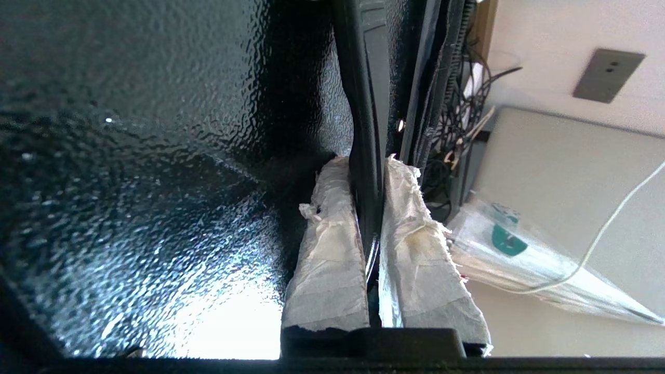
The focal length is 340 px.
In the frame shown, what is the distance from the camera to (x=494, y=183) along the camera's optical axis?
921 millimetres

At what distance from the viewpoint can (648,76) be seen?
0.778 meters

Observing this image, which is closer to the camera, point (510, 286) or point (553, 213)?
point (510, 286)

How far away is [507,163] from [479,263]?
1.179 ft

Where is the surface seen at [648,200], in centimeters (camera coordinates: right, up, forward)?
(78.6, -3.7, 85.0)

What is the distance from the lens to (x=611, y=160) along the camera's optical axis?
35.80 inches

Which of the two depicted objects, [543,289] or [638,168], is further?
[638,168]

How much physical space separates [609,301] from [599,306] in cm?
2.3

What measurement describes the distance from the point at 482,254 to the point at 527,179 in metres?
0.355

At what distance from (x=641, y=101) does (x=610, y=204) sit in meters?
0.262

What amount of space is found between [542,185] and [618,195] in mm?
173

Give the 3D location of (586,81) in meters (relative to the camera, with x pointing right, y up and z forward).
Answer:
(0.646, 0.271, 0.870)

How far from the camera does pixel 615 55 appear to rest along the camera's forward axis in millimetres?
784

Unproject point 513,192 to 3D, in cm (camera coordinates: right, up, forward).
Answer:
(49.0, -1.8, 93.7)

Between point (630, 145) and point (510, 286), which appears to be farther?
point (630, 145)

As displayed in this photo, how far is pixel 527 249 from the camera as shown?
68.7 cm

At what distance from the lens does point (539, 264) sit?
67.8 cm

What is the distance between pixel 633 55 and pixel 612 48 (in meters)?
0.045

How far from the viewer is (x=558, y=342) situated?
0.746m

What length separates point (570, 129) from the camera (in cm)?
96.8

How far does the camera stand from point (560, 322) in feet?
2.490
